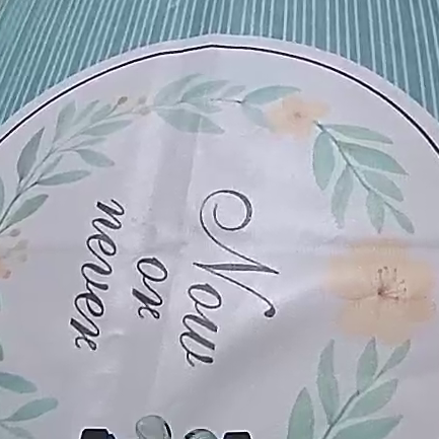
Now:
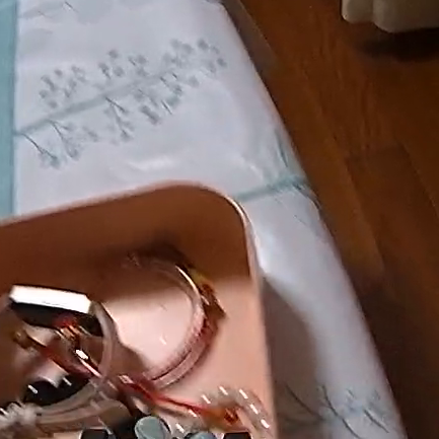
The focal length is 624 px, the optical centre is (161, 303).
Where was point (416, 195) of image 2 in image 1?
out of view
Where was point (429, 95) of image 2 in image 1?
out of view
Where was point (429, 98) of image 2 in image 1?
out of view
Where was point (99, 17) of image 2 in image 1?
out of view
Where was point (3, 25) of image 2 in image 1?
out of view
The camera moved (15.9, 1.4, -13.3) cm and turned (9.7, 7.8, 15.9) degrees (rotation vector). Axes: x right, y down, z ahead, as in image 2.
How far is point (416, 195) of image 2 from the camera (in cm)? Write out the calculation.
Match in image 1: out of view, so can't triangulate
Estimated depth ≈ 100.2 cm
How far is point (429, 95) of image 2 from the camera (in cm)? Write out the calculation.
Match in image 1: out of view, so can't triangulate
Estimated depth ≈ 109.3 cm
